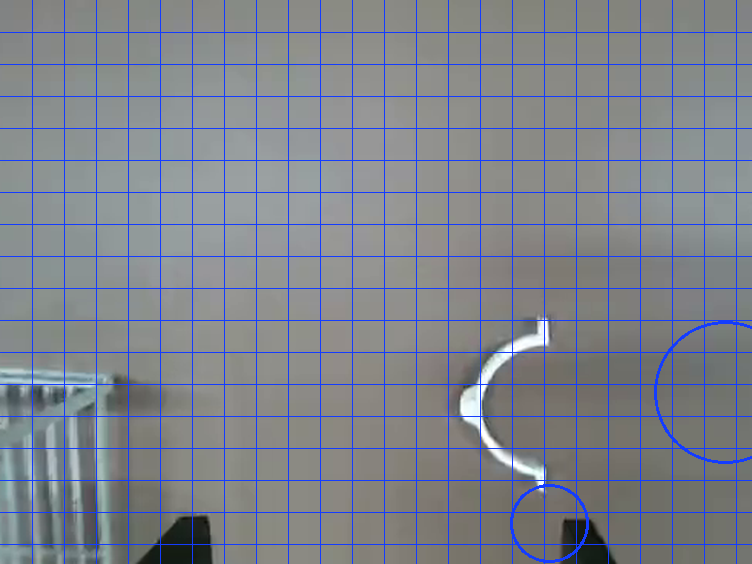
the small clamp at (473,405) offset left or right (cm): 4.7 right
